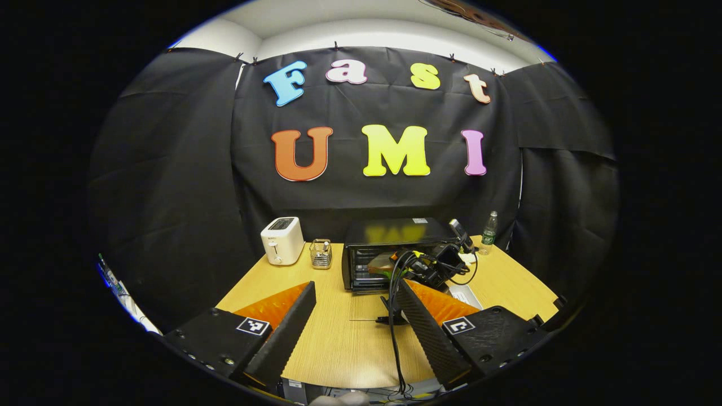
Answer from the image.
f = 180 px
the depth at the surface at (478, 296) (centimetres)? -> 37.9 cm.
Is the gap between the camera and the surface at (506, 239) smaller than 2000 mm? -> Yes.
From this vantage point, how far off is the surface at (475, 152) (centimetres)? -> 75.5 cm.
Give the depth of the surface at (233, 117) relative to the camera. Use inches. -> 25.9 in.
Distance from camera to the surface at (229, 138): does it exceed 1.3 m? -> No.
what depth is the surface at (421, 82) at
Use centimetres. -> 69.1 cm.
